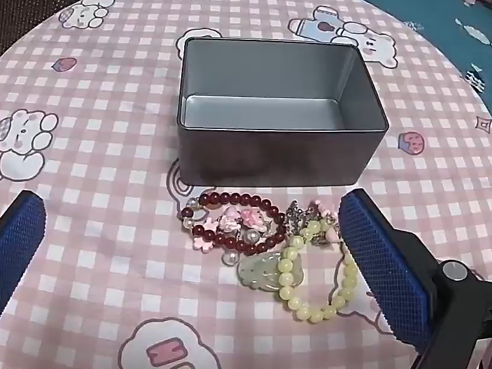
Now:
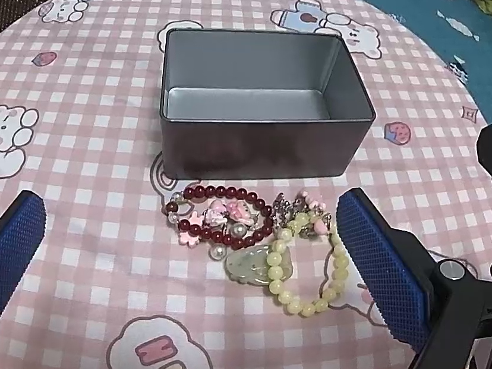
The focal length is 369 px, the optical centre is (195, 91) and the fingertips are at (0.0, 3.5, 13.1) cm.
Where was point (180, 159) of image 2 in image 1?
[197, 166]
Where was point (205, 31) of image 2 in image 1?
[224, 40]
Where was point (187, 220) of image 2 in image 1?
[201, 226]
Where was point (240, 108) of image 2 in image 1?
[256, 117]
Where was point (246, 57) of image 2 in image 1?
[264, 66]
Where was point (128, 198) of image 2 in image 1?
[145, 203]
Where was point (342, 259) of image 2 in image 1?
[352, 267]
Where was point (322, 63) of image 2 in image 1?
[338, 72]
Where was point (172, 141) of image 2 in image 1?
[188, 148]
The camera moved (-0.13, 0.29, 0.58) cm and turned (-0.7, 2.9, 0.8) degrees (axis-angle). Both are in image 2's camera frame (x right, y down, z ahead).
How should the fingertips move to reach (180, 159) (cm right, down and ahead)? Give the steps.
Match in image 1: (197, 166)
Lens distortion: small
Corrected for the turn = (197, 166) rotated by (0.7, -2.9, -0.8) degrees = (179, 161)
Disparity in y = 161 - 159 = 2 px, too small to triangulate
Estimated depth ≈ 25.4 cm
Right of the camera = (x - centre x) · depth / focal length = (180 - 195) · 25.4 / 369 = -1.0 cm
Down from the camera = (y - centre y) · depth / focal length = (159 - 91) · 25.4 / 369 = 4.7 cm
Offset = (right, down, depth) - fingertips = (-1.0, 4.7, 25.4) - (0.0, 3.5, 13.1) = (-1.0, 1.2, 12.3) cm
Between the fingers? no
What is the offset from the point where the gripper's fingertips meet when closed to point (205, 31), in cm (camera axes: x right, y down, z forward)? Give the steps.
Match in image 1: (224, 40)
Lens distortion: small
Corrected for the turn = (224, 40) rotated by (0.7, -2.9, -0.8) degrees = (205, 35)
Disparity in y = 35 - 31 = 4 px, too small to triangulate
Estimated depth ≈ 29.0 cm
Right of the camera = (x - centre x) · depth / focal length = (205 - 195) · 29.0 / 369 = 0.8 cm
Down from the camera = (y - centre y) · depth / focal length = (31 - 91) · 29.0 / 369 = -4.7 cm
Offset = (right, down, depth) - fingertips = (0.8, -4.7, 29.0) - (0.0, 3.5, 13.1) = (0.8, -8.2, 15.9) cm
Between the fingers? no
